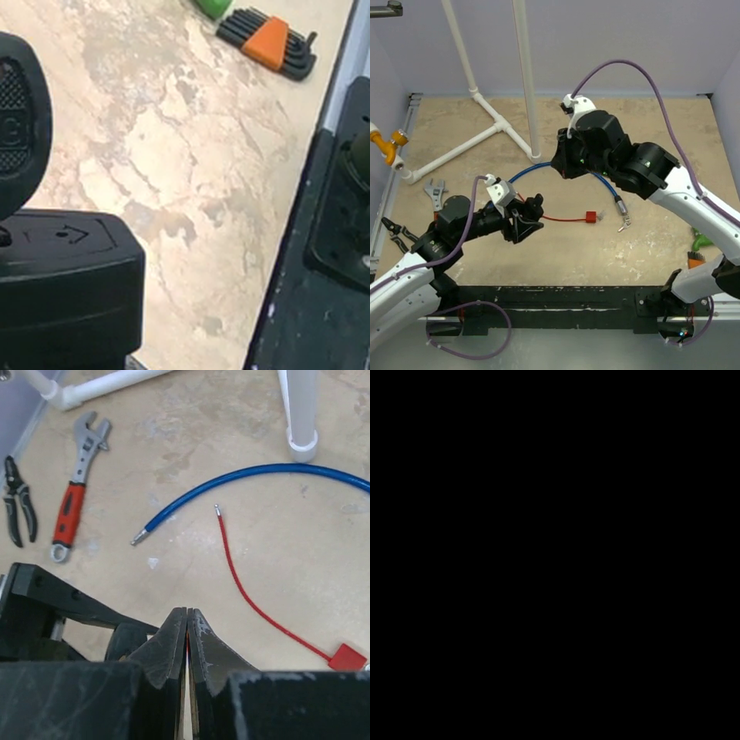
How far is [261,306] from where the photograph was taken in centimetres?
43.6

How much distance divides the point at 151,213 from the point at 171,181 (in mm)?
32

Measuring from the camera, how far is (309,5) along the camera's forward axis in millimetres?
665

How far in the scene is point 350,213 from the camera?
0.50 m

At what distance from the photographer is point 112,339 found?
0.342ft

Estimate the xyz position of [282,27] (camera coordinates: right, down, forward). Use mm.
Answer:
(71, -122, 603)

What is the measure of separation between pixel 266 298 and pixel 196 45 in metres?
0.21

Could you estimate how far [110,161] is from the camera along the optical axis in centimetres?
45.2

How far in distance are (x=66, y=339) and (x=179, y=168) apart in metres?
0.38

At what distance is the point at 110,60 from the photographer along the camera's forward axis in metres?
0.51

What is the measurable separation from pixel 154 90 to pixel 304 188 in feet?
0.39

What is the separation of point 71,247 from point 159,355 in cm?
28.8

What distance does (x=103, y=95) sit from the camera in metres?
0.49

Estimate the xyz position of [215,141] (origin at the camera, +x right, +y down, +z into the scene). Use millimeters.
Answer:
(17, -28, 506)

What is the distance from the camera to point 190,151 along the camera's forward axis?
48.9cm

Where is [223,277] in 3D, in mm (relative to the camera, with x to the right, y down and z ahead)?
(20, 55, 436)

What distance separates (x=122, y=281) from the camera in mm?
104

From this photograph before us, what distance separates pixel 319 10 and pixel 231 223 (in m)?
0.28
